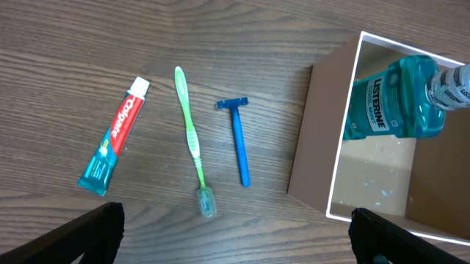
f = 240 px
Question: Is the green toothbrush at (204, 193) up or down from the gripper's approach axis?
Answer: To aim directly at the green toothbrush at (204, 193), the end effector must shift, in its own frame, down.

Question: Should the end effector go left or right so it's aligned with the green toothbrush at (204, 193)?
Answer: Left for the green toothbrush.

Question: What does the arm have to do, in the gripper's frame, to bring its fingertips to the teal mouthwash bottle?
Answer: Travel 148 mm right, 8 mm up and 128 mm forward.

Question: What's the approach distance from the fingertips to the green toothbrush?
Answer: It's 151 mm.

